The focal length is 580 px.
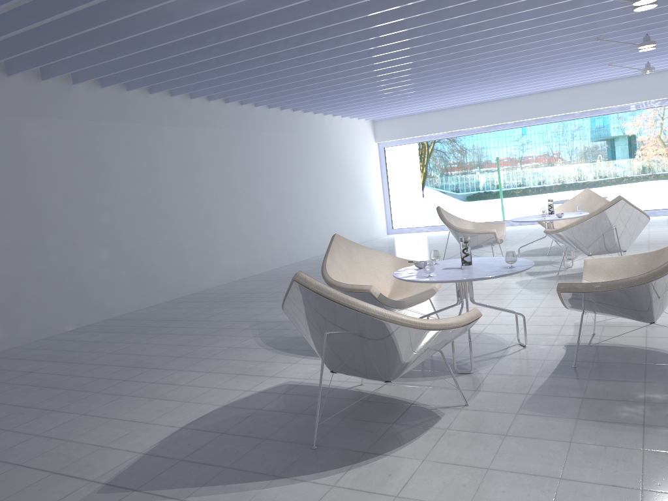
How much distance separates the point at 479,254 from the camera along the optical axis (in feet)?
25.8

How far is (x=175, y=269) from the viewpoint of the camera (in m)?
7.06

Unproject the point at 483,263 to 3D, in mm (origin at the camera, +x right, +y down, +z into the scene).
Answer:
(916, 78, 3539)

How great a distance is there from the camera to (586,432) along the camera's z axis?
2326 millimetres

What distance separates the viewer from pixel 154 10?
4.38 metres

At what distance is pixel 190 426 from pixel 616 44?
6988 millimetres

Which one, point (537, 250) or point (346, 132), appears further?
point (346, 132)

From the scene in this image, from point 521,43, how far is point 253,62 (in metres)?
2.98

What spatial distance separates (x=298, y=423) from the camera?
9.03 feet

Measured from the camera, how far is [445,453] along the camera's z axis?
2279mm

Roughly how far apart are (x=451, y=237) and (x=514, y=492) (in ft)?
28.8

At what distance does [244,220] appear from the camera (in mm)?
8296

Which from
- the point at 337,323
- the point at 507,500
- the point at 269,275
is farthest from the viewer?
the point at 269,275

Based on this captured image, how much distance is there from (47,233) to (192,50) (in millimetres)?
2261

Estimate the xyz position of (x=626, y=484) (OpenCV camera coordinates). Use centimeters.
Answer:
(97, 78, 192)

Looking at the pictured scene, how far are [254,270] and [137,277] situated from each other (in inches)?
85.9

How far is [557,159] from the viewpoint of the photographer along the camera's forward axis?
1236 cm

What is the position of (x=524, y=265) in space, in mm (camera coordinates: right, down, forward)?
(1086, 84, 3292)

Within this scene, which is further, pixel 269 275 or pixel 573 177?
pixel 573 177

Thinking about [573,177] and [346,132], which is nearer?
[346,132]

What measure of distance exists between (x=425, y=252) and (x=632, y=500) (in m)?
6.98

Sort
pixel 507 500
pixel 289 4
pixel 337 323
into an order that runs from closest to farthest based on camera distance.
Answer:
pixel 507 500, pixel 337 323, pixel 289 4

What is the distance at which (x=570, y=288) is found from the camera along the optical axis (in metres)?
2.94
